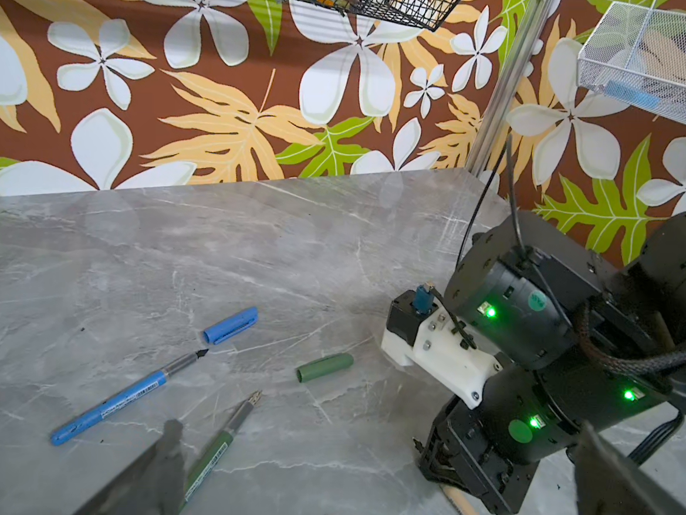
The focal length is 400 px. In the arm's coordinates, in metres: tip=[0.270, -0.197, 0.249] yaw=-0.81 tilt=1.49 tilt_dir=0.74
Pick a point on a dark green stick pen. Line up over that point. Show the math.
Dark green stick pen: at (217, 451)
Spot straight below the gripper: below the image
Gap right in the image ≈ -0.067 m
Gap up in the image ≈ 0.122 m
Image right, in the arm's axes = (cos(yaw), sin(yaw)) = (cos(-0.81), sin(-0.81)) = (0.689, -0.724)
Image up, in the arm's axes = (-sin(yaw), cos(yaw)) = (0.724, 0.689)
Move = gap right · image right + gap up · image up = -0.067 · (0.689, -0.724) + 0.122 · (0.724, 0.689) = (0.042, 0.133) m
Target = tip + move = (0.270, -0.197) + (0.042, 0.133) = (0.312, -0.064) m
Distance to move = √(0.042² + 0.133²) = 0.139 m
Lined up already (within 0.02 m)? 0.139 ≥ 0.02, so no
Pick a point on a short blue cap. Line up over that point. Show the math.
Short blue cap: at (232, 326)
Spot straight below the gripper: below the image
Gap right in the image ≈ -0.092 m
Gap up in the image ≈ 0.238 m
Image right, in the arm's axes = (cos(yaw), sin(yaw)) = (cos(-0.81), sin(-0.81)) = (0.689, -0.724)
Image up, in the arm's axes = (-sin(yaw), cos(yaw)) = (0.724, 0.689)
Move = gap right · image right + gap up · image up = -0.092 · (0.689, -0.724) + 0.238 · (0.724, 0.689) = (0.109, 0.231) m
Target = tip + move = (0.270, -0.197) + (0.109, 0.231) = (0.379, 0.034) m
Distance to move = √(0.109² + 0.231²) = 0.255 m
Lined up already (within 0.02 m)? 0.255 ≥ 0.02, so no
